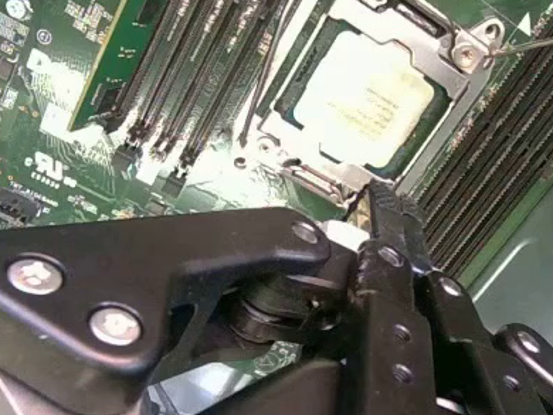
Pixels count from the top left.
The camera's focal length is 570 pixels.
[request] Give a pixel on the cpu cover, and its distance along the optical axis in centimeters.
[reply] <383, 9>, 20 centimetres
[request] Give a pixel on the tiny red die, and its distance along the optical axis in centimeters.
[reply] I can't find the tiny red die in this picture.
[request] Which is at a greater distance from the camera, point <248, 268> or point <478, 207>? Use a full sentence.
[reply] Comparing how far point <248, 268> and point <478, 207> are from the camera, the farther is point <478, 207>.
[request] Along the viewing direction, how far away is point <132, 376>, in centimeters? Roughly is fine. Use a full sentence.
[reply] From where the picture was taken, point <132, 376> is about 7 centimetres away.
